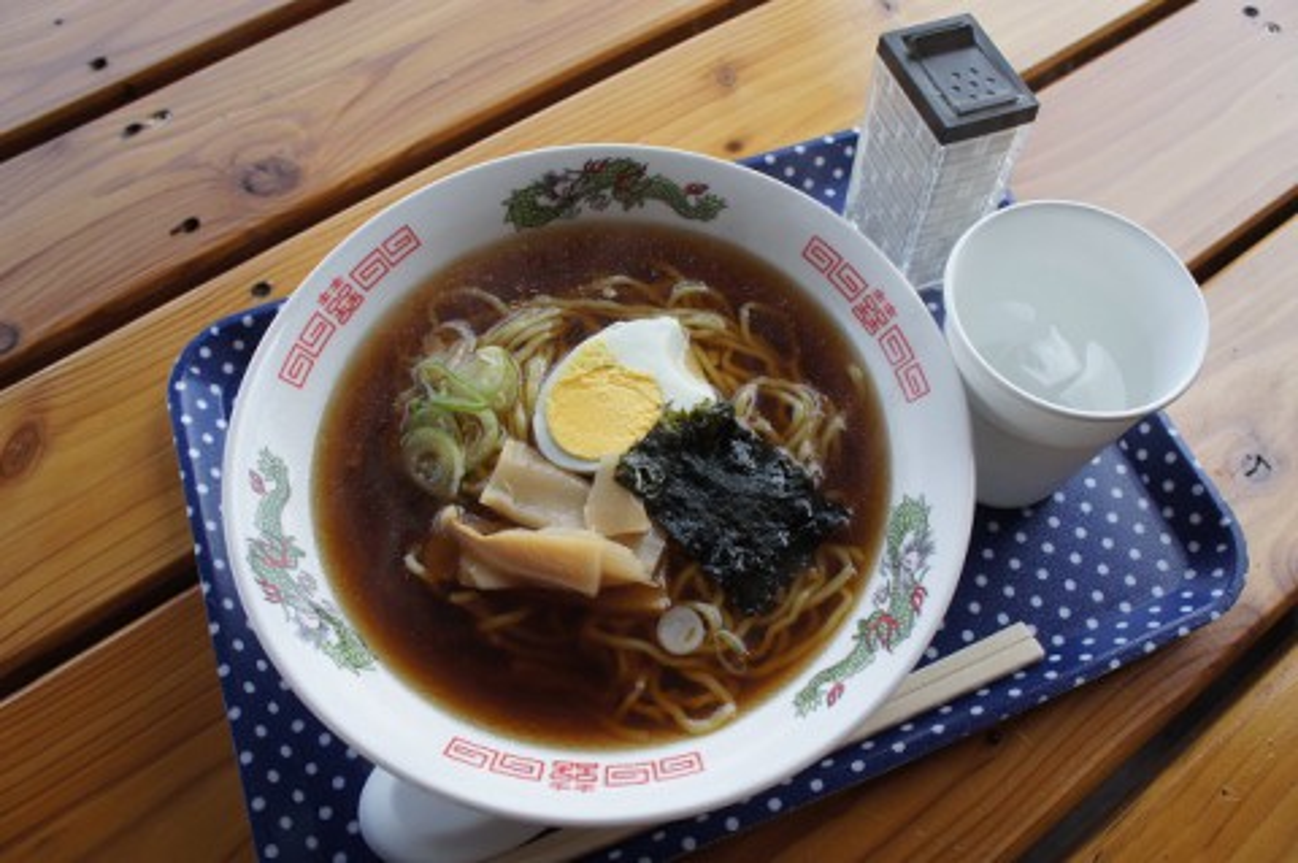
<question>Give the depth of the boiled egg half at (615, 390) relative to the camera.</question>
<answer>483 millimetres</answer>
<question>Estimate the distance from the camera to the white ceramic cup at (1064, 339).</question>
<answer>488 millimetres</answer>
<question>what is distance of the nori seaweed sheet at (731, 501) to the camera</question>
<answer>467 millimetres</answer>
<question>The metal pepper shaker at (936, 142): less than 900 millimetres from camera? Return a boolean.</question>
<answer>True</answer>
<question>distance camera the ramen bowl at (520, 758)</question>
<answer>412 millimetres</answer>
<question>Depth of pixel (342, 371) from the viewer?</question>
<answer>473 millimetres</answer>
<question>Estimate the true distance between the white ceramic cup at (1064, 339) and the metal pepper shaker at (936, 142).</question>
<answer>73 millimetres</answer>
